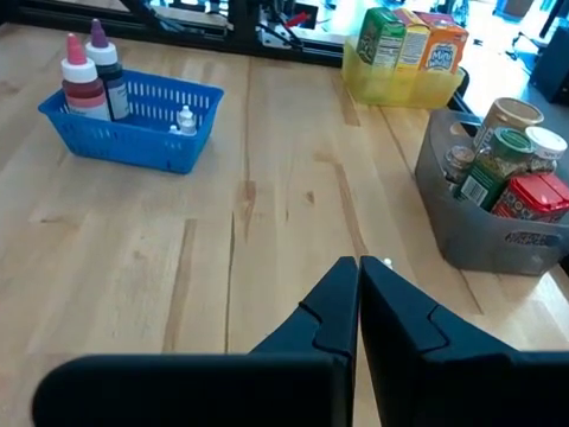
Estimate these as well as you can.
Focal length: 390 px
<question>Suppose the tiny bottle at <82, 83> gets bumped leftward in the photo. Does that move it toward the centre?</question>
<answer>no</answer>
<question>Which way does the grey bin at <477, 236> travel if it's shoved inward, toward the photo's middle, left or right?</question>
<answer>left</answer>
